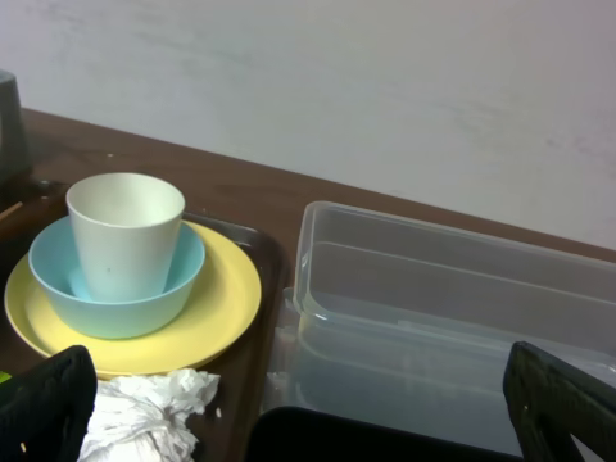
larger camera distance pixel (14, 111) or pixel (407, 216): Pixel (407, 216)
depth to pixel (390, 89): 54.5 cm
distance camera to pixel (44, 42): 55.2 cm
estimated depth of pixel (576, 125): 54.7 cm
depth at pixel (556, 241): 61.0 cm
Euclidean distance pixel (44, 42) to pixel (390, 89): 47.6 cm
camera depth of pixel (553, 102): 53.6 cm
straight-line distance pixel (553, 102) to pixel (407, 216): 23.0 cm
